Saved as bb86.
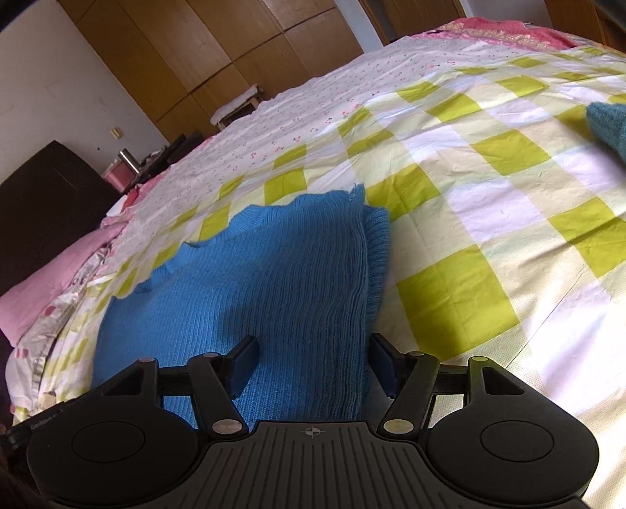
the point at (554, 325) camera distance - 10.5 centimeters
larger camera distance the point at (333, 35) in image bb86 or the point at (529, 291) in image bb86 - the point at (333, 35) in image bb86
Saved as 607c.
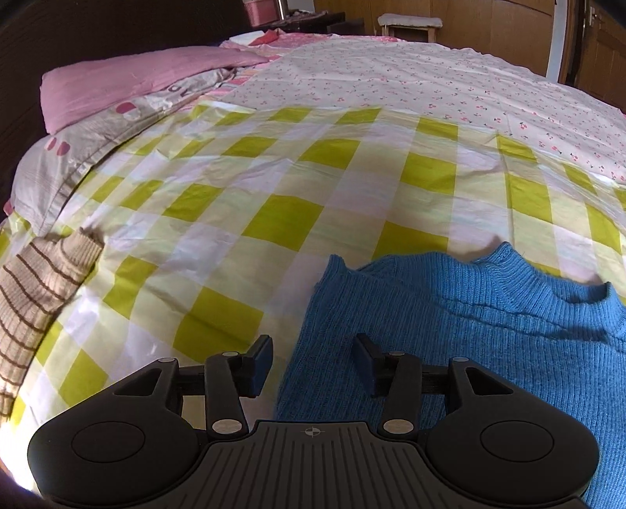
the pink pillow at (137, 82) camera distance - 51.2 centimeters
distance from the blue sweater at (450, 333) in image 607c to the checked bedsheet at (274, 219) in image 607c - 17.3 centimeters
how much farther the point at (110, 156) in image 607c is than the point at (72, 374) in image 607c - 23.1 centimeters
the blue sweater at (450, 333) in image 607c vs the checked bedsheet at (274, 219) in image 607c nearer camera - the blue sweater
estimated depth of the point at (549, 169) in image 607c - 26.6 centimeters
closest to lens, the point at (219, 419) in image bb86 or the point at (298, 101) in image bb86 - the point at (219, 419) in image bb86
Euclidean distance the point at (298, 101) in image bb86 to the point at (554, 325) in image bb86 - 78.3 centimeters
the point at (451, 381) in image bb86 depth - 8.3 centimeters
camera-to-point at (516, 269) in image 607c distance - 18.2 centimeters
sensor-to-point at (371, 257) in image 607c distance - 22.4 centimeters
